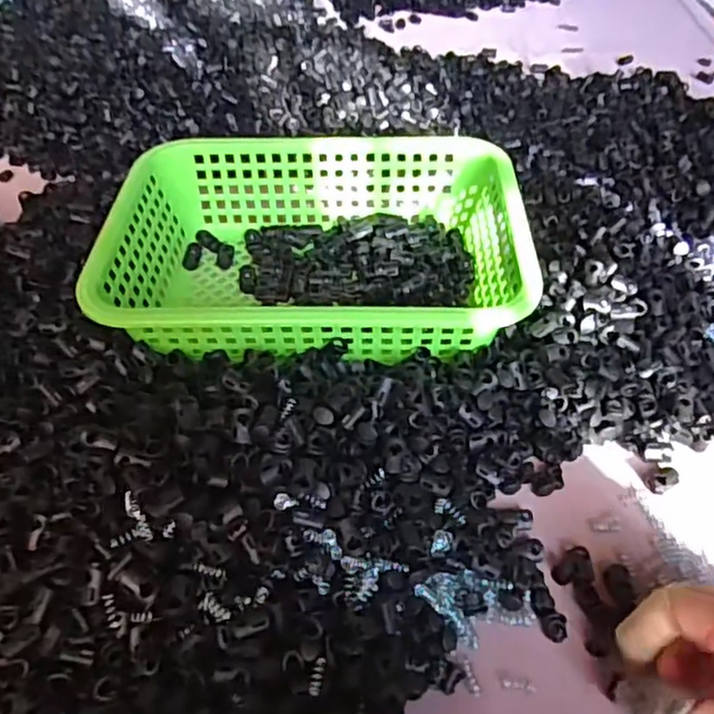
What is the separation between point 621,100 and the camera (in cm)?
77.1

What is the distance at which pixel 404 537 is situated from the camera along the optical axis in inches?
13.98

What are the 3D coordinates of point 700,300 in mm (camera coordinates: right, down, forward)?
(266, -44, 508)

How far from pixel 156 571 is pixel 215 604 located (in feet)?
0.11

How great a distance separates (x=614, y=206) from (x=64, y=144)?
1.785 feet

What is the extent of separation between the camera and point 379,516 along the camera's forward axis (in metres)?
0.36

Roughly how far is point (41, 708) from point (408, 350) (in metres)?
0.28

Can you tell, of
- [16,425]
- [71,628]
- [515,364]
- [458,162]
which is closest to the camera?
[71,628]

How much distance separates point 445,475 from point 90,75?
58.9cm

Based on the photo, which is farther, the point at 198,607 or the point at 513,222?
the point at 513,222

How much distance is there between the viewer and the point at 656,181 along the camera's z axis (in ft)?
2.01

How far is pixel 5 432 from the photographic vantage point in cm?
37.9

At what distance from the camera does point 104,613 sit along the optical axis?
322 millimetres

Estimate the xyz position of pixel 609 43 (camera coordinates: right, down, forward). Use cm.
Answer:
(36.9, -45.9, 96.0)

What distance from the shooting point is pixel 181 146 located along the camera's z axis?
0.55 meters

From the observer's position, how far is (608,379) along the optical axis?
1.457ft

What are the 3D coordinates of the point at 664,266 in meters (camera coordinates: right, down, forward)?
(0.248, -0.073, 0.528)

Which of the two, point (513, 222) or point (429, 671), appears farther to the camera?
point (513, 222)

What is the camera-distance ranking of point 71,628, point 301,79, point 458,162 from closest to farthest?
point 71,628 → point 458,162 → point 301,79

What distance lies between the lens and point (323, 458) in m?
0.36

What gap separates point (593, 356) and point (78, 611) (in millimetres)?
349

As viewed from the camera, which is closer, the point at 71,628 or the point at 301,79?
the point at 71,628

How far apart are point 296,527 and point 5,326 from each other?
249mm
